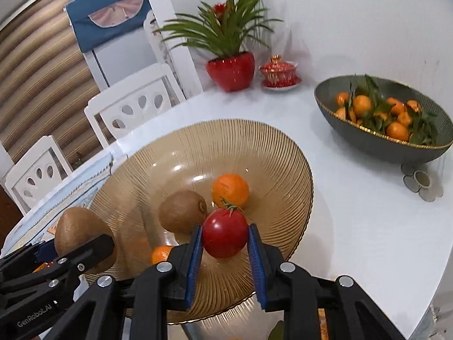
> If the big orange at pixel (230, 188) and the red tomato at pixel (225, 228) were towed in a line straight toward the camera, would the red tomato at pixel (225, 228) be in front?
yes
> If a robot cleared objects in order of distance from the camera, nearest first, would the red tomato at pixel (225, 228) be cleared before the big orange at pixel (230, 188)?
yes
